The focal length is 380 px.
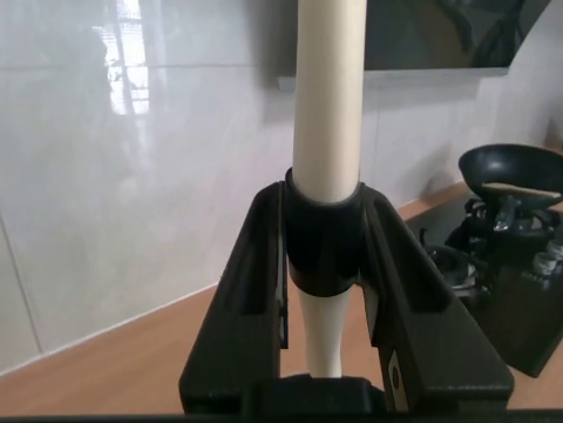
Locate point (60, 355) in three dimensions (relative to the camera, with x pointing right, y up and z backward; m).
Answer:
(-0.326, -0.211, -0.567)

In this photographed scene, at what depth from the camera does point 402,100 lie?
97.9 cm

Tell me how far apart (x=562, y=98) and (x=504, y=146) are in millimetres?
936

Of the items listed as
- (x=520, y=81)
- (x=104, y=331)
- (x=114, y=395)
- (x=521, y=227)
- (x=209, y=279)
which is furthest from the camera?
(x=520, y=81)

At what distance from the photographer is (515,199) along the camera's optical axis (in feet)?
2.875

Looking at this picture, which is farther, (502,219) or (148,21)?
(502,219)

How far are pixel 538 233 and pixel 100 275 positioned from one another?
92.0 centimetres

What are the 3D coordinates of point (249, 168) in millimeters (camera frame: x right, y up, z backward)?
(-63, 81, -735)

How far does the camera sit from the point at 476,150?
3.596 ft

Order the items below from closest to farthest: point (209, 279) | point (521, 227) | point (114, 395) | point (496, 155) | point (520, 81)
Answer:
point (114, 395) → point (209, 279) → point (521, 227) → point (496, 155) → point (520, 81)

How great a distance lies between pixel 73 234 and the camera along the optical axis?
55.9cm

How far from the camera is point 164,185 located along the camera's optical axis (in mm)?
628

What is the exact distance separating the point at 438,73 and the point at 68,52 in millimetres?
763

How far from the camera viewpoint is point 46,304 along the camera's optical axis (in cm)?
56.5

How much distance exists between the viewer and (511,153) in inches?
42.47

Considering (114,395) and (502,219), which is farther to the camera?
(502,219)

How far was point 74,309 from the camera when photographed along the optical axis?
594 mm

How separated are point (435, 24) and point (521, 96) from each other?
88.5 cm

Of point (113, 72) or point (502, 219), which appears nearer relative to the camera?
point (113, 72)

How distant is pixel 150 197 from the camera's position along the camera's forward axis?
0.620 meters

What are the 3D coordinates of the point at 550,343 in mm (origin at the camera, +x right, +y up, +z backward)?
(406, -199, -564)

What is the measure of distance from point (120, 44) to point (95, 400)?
46.8 centimetres

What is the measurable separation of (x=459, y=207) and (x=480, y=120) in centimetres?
37.2
